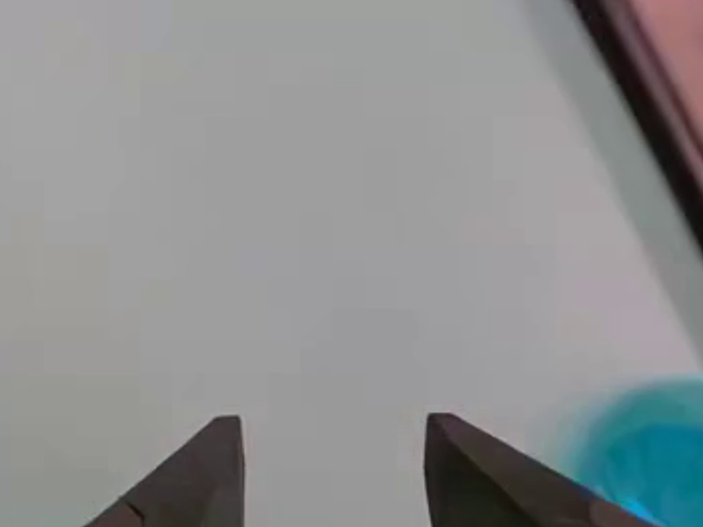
Calculate the tool-frame translation, excluding approach, that aligns the gripper with the plate seen at (701,479). Answer: 0.174m to the right, 0.092m down
Please estimate how far the plate seen at (701,479) lies ahead of the gripper tips along its pointing axis. Answer: 0.144m
